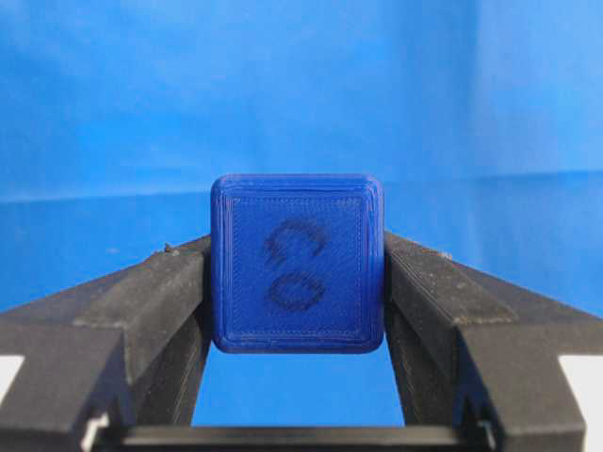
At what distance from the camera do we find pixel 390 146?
1.438ft

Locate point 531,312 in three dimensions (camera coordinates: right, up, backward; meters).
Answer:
(0.039, -0.015, -0.097)

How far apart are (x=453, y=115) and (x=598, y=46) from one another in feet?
0.385

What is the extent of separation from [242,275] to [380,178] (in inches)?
12.41

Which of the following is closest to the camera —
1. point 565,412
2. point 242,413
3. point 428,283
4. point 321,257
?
point 565,412

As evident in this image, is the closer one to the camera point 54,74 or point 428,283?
point 428,283

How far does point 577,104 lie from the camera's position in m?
0.434

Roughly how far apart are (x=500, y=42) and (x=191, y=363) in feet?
1.277

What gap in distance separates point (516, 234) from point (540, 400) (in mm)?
365

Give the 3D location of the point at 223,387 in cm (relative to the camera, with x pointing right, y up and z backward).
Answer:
(-4.8, -11.7, -42.3)

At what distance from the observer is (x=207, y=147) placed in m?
0.442

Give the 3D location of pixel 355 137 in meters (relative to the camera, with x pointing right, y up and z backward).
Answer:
(0.047, 0.062, -0.440)

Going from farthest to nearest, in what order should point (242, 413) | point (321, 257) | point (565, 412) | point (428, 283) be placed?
point (242, 413) → point (321, 257) → point (428, 283) → point (565, 412)

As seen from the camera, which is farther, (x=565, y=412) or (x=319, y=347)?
(x=319, y=347)

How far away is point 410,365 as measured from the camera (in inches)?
5.14

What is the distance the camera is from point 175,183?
44.0cm

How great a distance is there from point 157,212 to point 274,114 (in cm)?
11.2

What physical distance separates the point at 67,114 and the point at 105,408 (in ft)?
1.306

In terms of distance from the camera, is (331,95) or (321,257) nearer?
(321,257)

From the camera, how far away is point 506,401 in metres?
0.087

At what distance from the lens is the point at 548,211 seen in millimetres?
430

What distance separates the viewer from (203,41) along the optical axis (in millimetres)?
447

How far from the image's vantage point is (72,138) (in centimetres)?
44.5
